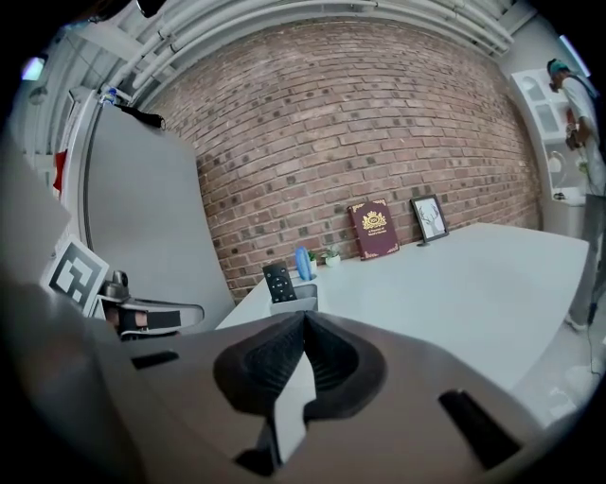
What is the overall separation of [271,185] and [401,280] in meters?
0.623

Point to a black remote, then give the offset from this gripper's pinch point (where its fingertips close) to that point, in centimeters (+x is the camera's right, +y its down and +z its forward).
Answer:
[277, 281], offset (-4.0, 1.7, 13.6)

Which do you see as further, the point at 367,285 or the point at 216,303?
the point at 216,303

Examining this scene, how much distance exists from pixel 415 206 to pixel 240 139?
0.909 metres

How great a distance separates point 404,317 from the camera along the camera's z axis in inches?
8.75

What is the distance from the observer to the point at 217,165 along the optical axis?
2.082ft

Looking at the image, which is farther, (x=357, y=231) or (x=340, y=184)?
(x=340, y=184)

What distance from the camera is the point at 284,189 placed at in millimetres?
622

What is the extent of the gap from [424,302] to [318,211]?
506 mm

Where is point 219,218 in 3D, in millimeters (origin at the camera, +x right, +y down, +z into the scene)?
(-445, -116, 678)

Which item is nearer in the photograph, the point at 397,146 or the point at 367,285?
the point at 367,285

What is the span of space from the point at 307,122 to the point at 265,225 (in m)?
0.532

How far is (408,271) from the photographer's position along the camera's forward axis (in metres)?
0.369

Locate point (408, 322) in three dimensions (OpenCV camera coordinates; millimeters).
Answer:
(189, 149, 206)

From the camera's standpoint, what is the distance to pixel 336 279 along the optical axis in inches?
18.34

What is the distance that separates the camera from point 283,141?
23.03 inches

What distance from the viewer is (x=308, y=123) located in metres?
0.559

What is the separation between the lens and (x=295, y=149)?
23.10 inches
